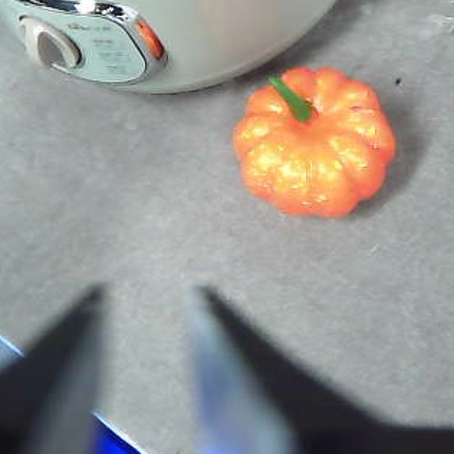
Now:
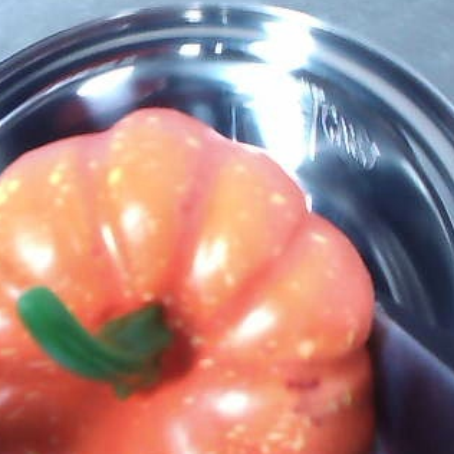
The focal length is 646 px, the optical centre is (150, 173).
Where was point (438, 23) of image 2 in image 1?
out of view
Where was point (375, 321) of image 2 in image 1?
on the gripper
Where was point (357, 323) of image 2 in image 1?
moved
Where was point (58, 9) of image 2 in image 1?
out of view
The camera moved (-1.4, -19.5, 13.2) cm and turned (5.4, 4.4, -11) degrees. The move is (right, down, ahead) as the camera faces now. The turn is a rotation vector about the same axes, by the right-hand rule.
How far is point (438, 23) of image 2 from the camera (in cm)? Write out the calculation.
In image 1: out of view, so can't triangulate
Depth by eye ≈ 42.6 cm
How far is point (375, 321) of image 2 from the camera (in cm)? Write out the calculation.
In image 1: it moves with the camera, so can't triangulate
Depth by eye ≈ 11.9 cm
